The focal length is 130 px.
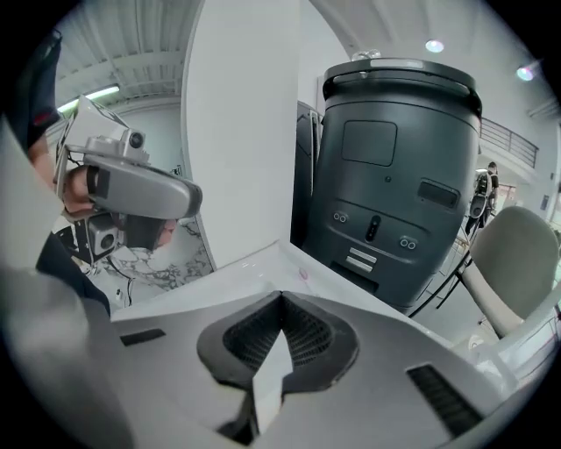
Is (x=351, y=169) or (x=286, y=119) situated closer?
(x=286, y=119)

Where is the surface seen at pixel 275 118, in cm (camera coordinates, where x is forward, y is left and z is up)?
(23.7, 1.5, 22.5)

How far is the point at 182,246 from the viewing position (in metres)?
0.48

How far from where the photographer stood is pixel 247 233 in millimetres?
310

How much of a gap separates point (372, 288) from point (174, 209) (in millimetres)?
590

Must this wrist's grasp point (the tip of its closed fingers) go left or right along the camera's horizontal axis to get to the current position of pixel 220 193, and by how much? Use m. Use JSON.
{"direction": "left", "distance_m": 0.110}

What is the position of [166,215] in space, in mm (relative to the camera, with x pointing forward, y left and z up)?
(71, 77, 6)

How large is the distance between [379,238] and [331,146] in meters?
0.33

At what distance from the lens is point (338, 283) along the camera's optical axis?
26.0cm

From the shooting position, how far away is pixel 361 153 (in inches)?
12.64

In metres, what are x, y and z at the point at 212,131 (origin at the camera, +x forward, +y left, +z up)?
(0.178, 0.116, 0.154)

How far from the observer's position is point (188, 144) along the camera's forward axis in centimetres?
16.2

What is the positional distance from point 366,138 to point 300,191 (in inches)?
19.17

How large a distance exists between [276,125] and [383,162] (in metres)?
0.29

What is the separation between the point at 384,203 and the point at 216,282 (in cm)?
47.8

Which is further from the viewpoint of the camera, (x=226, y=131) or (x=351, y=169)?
(x=351, y=169)

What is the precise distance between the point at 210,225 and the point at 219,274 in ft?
0.37

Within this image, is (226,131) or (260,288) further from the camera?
(260,288)

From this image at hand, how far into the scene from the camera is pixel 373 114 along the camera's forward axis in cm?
25.4

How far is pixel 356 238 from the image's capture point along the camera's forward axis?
16.28 inches

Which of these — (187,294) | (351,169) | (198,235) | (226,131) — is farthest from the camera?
(198,235)

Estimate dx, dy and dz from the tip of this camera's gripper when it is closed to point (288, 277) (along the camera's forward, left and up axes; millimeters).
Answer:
(186, -21, -68)

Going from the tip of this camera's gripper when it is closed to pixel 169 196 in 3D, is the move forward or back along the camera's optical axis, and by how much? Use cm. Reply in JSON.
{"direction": "back", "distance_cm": 4.0}

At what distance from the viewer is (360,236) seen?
1.317 ft

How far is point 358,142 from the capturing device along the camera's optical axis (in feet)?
1.04

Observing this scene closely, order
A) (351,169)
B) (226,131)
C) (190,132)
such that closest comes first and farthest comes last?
(190,132), (226,131), (351,169)

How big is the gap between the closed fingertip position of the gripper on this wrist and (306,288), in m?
0.19
